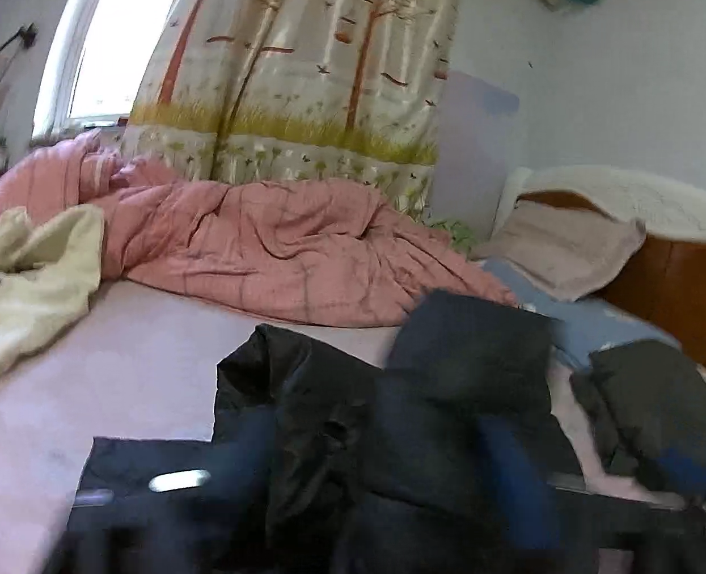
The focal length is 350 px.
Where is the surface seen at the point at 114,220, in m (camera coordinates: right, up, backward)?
(-0.466, 0.140, -0.559)

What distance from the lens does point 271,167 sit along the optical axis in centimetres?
117.3

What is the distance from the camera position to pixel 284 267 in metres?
0.673

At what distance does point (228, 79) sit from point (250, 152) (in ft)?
0.976

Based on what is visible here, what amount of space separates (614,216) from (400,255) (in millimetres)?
801

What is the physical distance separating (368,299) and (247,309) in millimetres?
219

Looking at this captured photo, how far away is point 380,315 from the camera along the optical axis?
0.625m

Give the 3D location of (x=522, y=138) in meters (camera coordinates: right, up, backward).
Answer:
(0.802, 0.738, -1.439)

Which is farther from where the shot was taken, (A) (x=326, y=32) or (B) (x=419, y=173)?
(B) (x=419, y=173)

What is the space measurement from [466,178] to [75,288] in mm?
1487

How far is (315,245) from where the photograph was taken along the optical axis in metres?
0.742

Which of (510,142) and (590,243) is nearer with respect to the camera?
(590,243)

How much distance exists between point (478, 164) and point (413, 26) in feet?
2.281

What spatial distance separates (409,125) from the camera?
124.8cm

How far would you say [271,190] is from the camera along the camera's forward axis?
0.797m

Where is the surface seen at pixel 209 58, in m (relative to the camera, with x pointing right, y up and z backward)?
(-0.494, 0.790, -0.930)

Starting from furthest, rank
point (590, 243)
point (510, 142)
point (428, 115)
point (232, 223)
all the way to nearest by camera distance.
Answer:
point (510, 142)
point (428, 115)
point (590, 243)
point (232, 223)

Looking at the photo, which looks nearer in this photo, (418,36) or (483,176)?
(418,36)

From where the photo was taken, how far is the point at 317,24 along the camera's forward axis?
98.6 centimetres

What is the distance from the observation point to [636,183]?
0.842 metres

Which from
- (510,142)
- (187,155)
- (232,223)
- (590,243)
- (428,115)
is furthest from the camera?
(510,142)

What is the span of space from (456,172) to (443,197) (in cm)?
12.9

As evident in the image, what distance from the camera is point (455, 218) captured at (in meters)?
1.522
